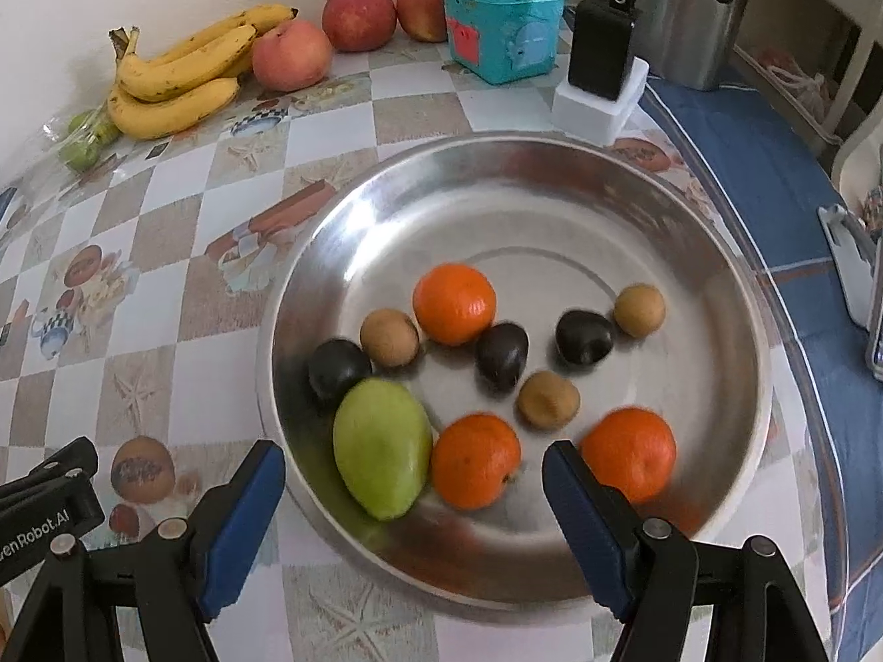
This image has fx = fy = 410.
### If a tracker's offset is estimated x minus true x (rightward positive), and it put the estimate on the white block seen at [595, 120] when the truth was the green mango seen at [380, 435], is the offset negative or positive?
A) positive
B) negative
A)

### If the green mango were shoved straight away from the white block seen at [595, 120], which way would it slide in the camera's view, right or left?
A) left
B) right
A)

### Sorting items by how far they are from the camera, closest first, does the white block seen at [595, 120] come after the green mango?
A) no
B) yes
B)

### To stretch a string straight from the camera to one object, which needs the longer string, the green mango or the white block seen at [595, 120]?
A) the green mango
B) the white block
B)

